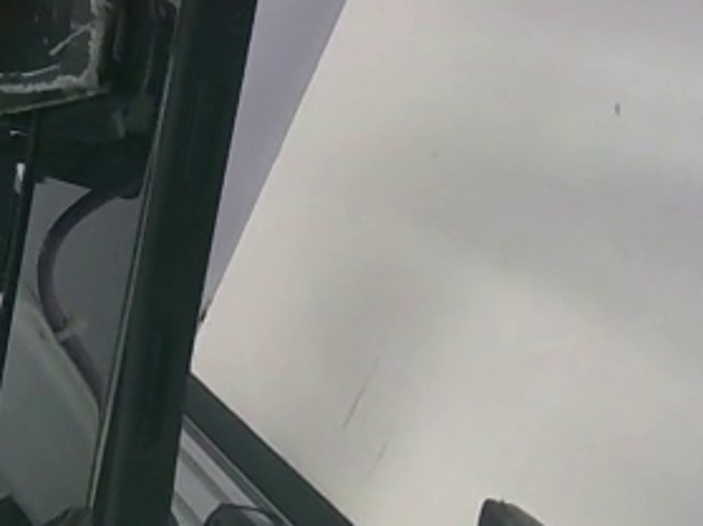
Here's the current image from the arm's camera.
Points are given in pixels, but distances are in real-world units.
point-to-point distance point x=603, y=381–point x=631, y=142 = 124 mm
point x=447, y=74 z distance from camera = 642 mm
closer to camera (point x=603, y=381 vs point x=122, y=489) = Point x=122, y=489
measured distance point x=122, y=489 to point x=474, y=474 = 387 mm
point x=268, y=517 depth (from camera) = 629 mm
Euclidean point x=447, y=74–point x=89, y=237 = 495 mm
depth reading for point x=89, y=237 = 170 mm
distance from camera to point x=631, y=142 = 514 mm
